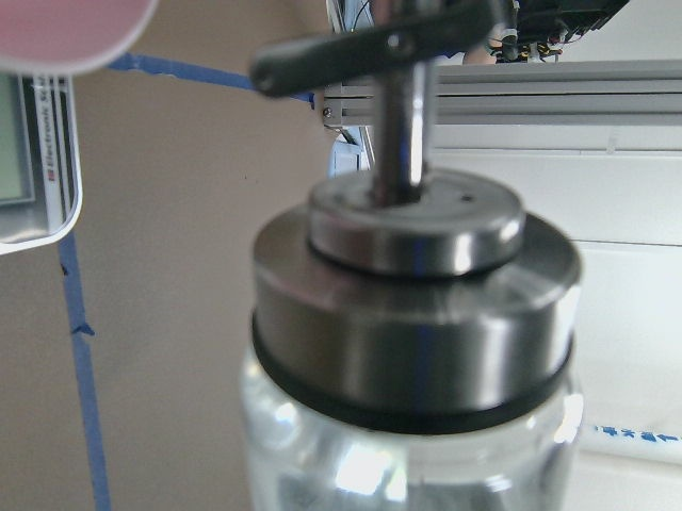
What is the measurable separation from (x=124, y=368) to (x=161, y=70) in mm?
170

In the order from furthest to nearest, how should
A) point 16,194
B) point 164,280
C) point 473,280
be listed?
point 164,280, point 473,280, point 16,194

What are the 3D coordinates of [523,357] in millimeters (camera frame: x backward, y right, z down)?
(-249, 92, 52)

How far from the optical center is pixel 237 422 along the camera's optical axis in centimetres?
41.0

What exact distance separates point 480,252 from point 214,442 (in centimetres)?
26.4

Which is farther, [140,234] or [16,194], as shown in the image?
[140,234]

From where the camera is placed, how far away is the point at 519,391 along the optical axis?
0.253 meters

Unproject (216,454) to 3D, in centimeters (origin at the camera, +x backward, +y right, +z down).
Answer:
(-37.8, -9.6, 15.4)

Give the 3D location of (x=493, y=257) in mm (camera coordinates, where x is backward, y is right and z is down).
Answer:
(-227, 70, 1)

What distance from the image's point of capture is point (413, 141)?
0.681 feet

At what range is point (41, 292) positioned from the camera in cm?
21.3

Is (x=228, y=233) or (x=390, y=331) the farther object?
(x=228, y=233)

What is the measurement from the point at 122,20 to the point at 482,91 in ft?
1.558

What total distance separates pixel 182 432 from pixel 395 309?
21.7 cm

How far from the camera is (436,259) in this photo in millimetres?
203

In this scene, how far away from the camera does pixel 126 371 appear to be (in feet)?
0.888

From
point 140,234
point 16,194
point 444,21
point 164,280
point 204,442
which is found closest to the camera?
point 444,21

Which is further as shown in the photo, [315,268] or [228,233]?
[228,233]

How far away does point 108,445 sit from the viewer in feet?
0.855

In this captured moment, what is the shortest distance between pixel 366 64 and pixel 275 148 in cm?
30.8

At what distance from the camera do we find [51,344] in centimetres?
22.0

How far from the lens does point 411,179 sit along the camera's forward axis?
222 millimetres

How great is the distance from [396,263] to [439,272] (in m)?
0.018
